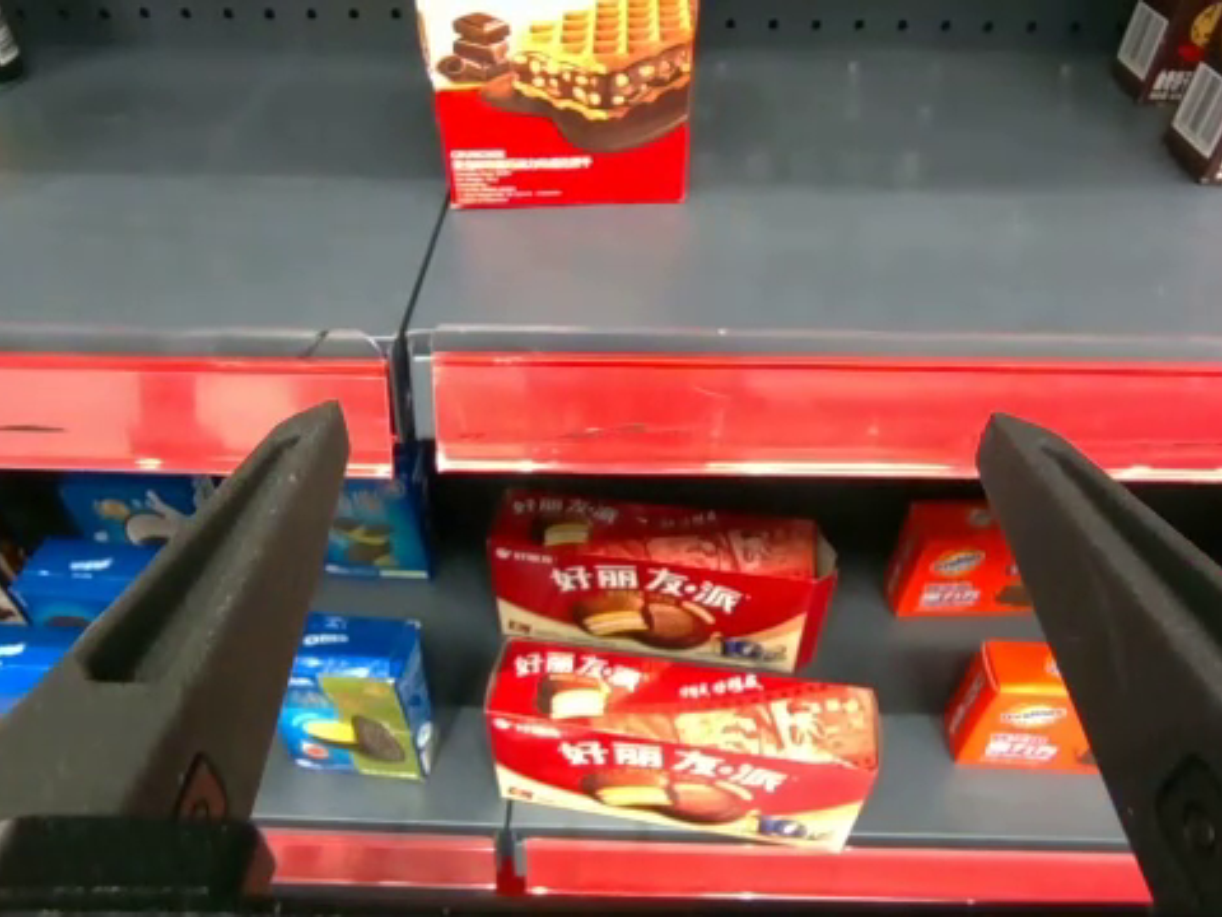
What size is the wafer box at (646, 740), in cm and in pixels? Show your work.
True size ≈ 23.1 cm
Endpoints: (487, 717), (875, 773)
Size in the image = sqrt((875 - 487)^2 + (773 - 717)^2) = 392 px
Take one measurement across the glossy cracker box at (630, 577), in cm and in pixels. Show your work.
True size ≈ 24.0 cm
Endpoints: (492, 562), (829, 599)
Size in the image = sqrt((829 - 492)^2 + (599 - 562)^2) = 339 px
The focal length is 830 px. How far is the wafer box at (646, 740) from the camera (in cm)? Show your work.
Depth = focal length * true size / size in the image = 830 * 23.1 / 392 = 48.9 cm
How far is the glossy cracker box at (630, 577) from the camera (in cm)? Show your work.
Depth = focal length * true size / size in the image = 830 * 24.0 / 339 = 58.8 cm
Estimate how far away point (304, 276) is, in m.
0.306
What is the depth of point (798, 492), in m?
0.729
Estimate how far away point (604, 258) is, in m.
0.307
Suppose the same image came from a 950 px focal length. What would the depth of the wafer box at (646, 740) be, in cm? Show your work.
Depth = focal length * true size / size in the image = 950 * 23.1 / 392 = 56.0 cm
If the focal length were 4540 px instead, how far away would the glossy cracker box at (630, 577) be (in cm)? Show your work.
Depth = focal length * true size / size in the image = 4540 * 24.0 / 339 = 321.4 cm
